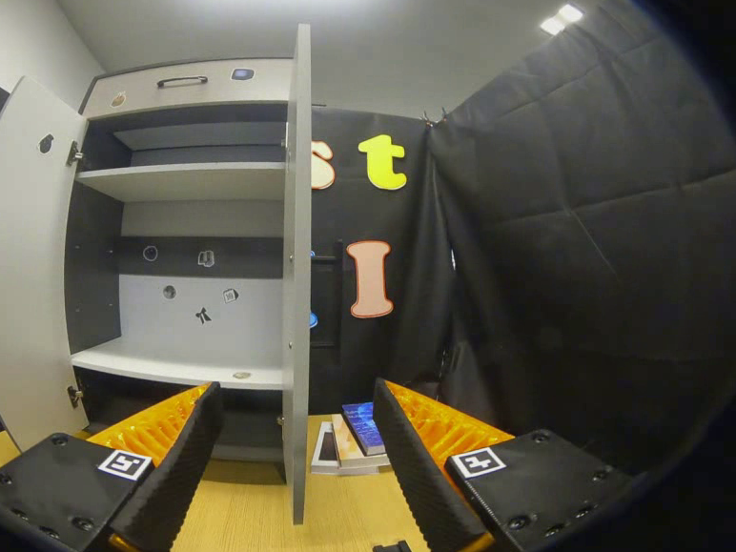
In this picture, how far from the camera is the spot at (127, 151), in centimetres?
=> 57.9 cm
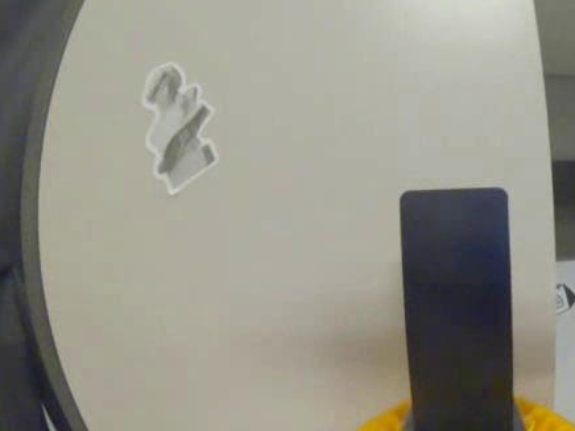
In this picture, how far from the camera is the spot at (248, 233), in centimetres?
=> 15.4 cm
